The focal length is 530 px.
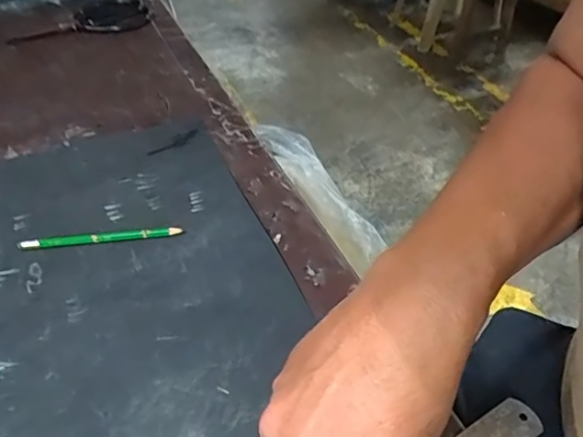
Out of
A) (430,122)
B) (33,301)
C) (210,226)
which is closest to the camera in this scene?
(33,301)

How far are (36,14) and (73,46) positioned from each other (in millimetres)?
167

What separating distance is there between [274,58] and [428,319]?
2.463 meters

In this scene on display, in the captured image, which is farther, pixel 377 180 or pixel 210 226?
pixel 377 180

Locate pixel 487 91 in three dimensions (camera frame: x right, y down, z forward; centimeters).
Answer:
(85.7, -55.6, 230.7)

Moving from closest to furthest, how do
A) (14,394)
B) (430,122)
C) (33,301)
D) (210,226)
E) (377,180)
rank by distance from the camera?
(14,394), (33,301), (210,226), (377,180), (430,122)

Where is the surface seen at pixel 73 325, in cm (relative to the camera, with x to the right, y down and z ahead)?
(-16.6, 8.2, 41.2)

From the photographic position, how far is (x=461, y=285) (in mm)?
233

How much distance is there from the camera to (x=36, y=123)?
2.180 feet

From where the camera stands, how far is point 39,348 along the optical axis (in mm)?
399

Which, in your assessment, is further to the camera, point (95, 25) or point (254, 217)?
point (95, 25)

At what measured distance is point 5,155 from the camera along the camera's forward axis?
585 mm

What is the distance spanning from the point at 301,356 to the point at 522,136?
0.185 metres

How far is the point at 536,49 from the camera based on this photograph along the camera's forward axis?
248.7 cm

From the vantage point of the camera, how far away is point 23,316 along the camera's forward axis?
42.0cm

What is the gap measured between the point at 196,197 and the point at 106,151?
135 millimetres

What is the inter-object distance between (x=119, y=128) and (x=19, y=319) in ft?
0.937

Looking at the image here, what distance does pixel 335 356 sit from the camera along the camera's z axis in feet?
0.786

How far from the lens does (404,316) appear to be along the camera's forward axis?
23.1cm

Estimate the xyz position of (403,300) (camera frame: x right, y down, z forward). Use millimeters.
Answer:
(50, 37, 236)

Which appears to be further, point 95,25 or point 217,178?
point 95,25

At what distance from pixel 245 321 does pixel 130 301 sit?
0.311 ft

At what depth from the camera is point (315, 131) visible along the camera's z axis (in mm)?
1949
